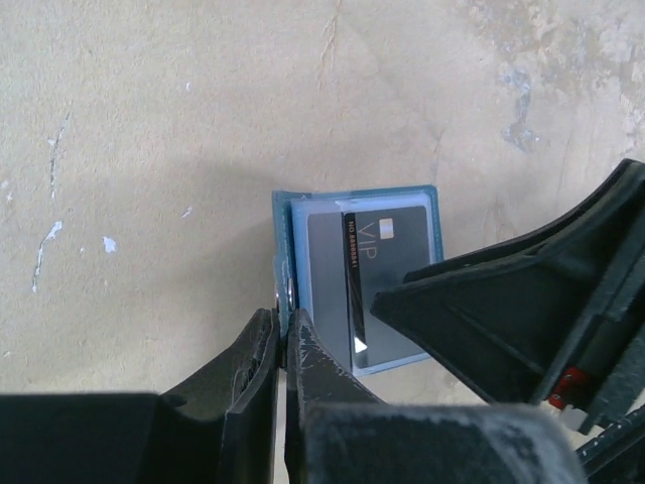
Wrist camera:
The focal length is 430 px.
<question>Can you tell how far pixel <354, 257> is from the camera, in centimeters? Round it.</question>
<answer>23 centimeters.</answer>
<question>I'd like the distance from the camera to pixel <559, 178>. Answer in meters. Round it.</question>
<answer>0.33 meters.</answer>
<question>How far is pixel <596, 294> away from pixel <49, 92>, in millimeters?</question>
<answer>220 millimeters.</answer>
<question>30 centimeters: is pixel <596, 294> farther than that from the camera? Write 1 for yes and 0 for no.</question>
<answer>0</answer>
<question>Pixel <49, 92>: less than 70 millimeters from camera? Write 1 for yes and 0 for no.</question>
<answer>0</answer>
